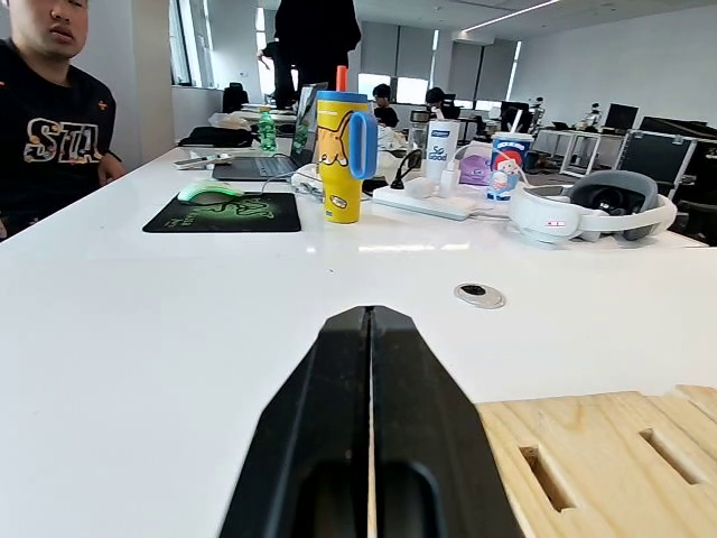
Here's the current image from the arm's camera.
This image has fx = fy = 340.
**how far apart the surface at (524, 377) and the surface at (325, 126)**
About 48.2 cm.

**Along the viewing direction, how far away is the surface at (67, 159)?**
About 91.9 cm.

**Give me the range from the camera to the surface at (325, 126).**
About 55.6 cm.

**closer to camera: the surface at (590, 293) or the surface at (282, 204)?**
The surface at (590, 293).

